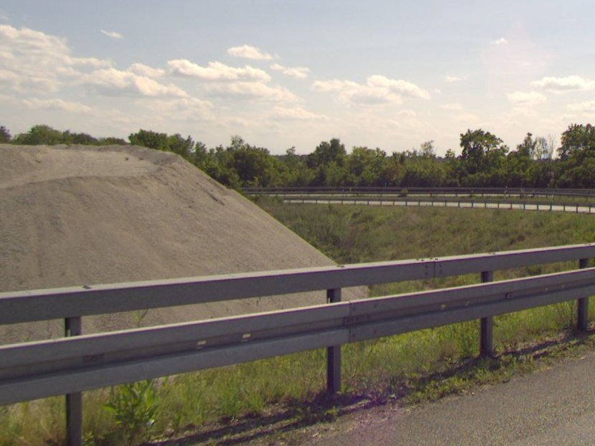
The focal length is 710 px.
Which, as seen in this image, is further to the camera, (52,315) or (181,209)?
(181,209)

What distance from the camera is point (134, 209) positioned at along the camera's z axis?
37.5 meters

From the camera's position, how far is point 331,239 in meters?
67.0

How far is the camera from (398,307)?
36.2 meters

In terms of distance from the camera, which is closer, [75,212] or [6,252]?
[6,252]

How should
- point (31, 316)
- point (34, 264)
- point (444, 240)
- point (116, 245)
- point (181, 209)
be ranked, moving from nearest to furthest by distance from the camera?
point (31, 316) < point (34, 264) < point (116, 245) < point (181, 209) < point (444, 240)

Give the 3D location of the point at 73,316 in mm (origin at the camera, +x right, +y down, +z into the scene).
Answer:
(-8998, 3622, 30703)

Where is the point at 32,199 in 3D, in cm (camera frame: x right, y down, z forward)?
(-1242, -113, 3571)

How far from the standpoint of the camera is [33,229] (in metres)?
34.2

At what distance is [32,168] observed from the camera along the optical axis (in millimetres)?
46000

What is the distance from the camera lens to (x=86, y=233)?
3466 centimetres

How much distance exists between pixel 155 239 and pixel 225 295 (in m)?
4.49

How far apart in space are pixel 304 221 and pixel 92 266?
37291 mm

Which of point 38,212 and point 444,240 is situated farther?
point 444,240

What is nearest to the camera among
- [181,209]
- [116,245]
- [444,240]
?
[116,245]

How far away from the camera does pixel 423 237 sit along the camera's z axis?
62101 millimetres

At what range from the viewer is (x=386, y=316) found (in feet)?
118

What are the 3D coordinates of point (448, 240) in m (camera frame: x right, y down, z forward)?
(13.01, 1.43, 59.67)

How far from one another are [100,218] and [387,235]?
119 ft

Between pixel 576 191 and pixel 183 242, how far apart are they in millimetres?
51329

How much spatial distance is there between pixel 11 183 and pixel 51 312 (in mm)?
15364

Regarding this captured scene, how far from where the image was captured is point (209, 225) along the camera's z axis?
4002 cm

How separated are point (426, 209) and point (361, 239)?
7.67 metres
